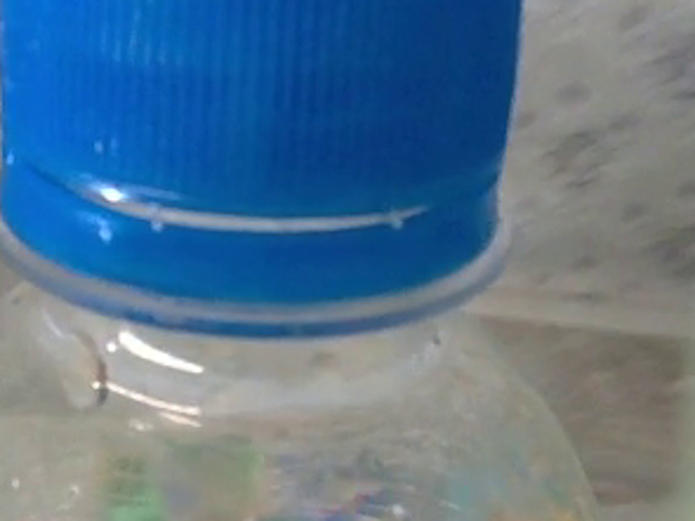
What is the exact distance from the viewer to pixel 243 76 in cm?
6.5

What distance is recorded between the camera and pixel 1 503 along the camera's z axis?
0.07 m

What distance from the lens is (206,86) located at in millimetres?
65

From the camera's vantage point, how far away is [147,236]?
0.229ft

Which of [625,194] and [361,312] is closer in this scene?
[361,312]

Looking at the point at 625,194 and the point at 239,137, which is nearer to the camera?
the point at 239,137

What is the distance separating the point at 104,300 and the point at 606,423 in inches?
19.50

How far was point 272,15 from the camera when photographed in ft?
0.21

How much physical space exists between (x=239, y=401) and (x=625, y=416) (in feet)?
1.60

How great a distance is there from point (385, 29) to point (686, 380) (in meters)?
0.52

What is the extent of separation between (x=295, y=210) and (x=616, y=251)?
1.760 ft

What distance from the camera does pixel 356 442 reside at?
0.271 ft

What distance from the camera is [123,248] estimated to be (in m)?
0.07

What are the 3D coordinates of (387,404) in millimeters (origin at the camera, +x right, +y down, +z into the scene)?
(3, 13, 86)

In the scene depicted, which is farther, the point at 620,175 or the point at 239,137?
the point at 620,175

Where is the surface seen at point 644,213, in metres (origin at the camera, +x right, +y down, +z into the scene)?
(0.167, -0.028, 0.554)

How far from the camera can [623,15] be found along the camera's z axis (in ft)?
1.53

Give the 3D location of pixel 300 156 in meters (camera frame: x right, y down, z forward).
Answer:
(-0.004, -0.008, 0.068)

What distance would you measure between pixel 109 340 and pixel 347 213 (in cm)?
2.5

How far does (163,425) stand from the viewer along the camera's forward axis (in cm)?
8.0
